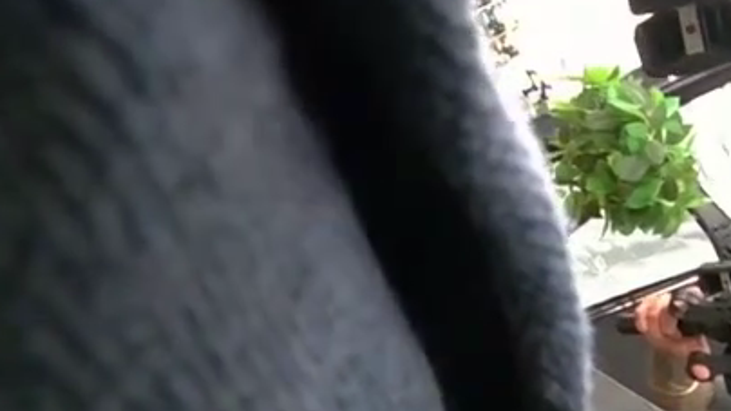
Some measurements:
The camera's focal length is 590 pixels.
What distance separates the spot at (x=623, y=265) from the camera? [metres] 2.492 metres
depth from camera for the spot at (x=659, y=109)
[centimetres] 65.9 centimetres
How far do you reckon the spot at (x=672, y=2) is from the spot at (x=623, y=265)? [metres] 2.365 metres
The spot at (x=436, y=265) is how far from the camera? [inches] 2.4 inches
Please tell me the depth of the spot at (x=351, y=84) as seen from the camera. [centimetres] 5.6 centimetres
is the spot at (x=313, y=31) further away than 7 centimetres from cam no
